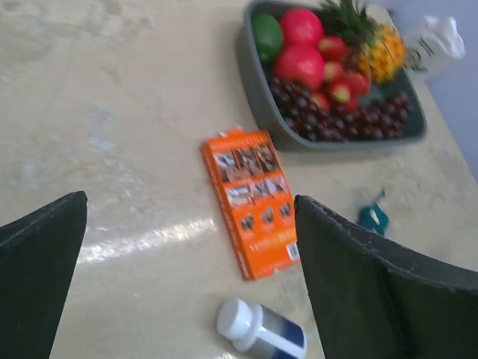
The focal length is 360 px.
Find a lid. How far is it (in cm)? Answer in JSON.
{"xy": [235, 315], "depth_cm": 35.3}
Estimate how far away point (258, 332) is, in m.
0.350
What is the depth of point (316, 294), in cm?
11.8
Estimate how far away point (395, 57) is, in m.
0.607
